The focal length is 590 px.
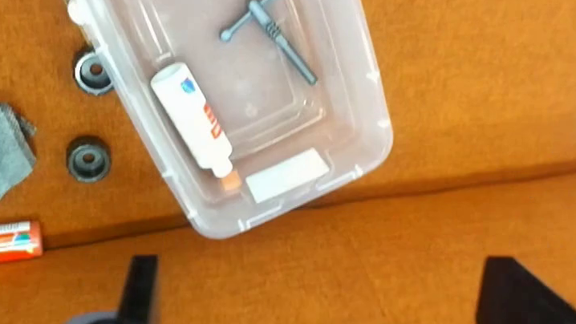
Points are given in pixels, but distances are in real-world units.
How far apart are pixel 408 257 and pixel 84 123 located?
48.4cm

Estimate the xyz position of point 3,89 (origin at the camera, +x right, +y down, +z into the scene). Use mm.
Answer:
(-365, -94, 727)

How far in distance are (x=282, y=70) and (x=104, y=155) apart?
0.269 metres

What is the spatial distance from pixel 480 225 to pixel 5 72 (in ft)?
2.257

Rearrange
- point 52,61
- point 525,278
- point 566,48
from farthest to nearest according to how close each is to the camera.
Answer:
point 566,48 → point 52,61 → point 525,278

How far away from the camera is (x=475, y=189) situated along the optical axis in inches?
37.48

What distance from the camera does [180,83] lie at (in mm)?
710

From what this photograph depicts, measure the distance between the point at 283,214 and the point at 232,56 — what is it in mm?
263

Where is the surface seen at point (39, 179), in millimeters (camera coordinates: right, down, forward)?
(-347, 23, 789)

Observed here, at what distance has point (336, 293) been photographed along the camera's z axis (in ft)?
2.574

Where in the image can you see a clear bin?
[367,123]

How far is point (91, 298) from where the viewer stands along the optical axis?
0.762 metres

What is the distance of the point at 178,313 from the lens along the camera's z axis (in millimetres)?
750

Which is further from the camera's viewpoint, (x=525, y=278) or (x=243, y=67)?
(x=243, y=67)

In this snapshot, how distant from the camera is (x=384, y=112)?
74.6 cm

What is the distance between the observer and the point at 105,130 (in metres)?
0.791

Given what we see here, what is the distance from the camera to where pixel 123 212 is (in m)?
0.849

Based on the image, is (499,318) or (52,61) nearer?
(499,318)
